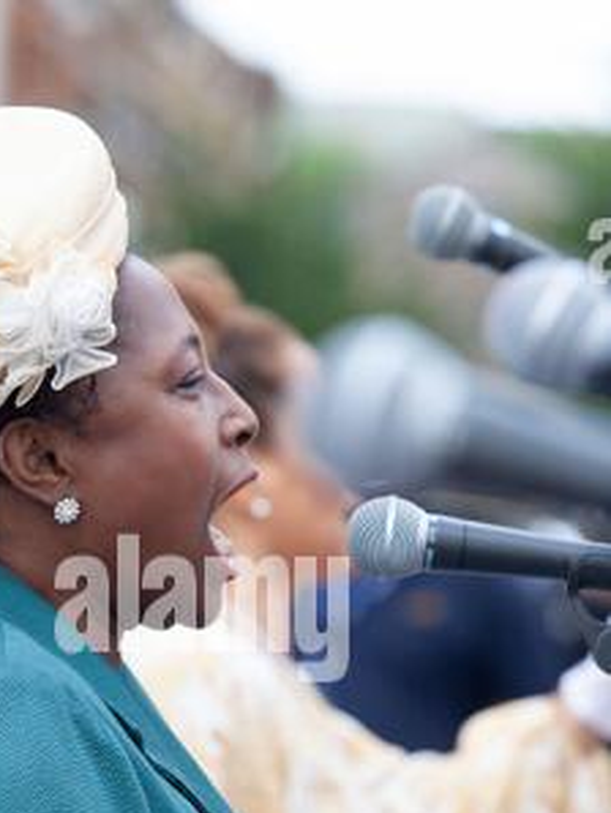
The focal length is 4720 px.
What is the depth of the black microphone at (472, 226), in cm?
419.6
